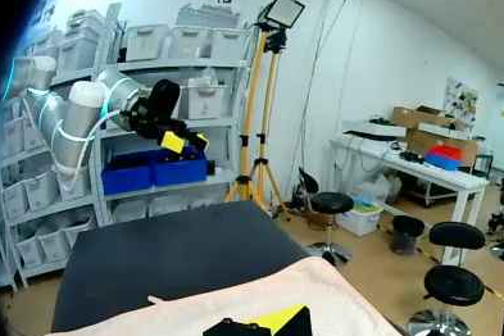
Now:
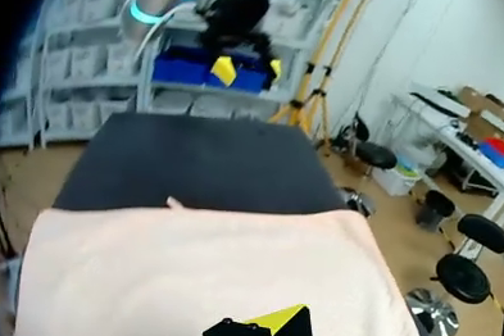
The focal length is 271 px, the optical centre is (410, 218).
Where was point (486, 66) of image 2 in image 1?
[407, 81]
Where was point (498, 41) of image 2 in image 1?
[410, 54]
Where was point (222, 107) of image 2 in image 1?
[177, 203]
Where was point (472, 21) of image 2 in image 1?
[380, 43]
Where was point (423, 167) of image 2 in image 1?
[382, 198]
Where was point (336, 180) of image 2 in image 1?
[300, 237]
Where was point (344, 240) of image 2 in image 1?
[313, 285]
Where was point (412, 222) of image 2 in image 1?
[389, 253]
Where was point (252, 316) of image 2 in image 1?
out of view
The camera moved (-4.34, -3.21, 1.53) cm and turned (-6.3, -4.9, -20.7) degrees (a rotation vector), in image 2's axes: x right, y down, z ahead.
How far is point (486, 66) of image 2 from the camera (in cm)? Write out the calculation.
Match in image 1: (407, 81)
Lens distortion: too large to triangulate
Estimated depth ≈ 270.8 cm
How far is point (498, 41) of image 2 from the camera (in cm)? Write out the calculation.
Match in image 1: (410, 54)
Lens distortion: too large to triangulate
Estimated depth ≈ 253.4 cm
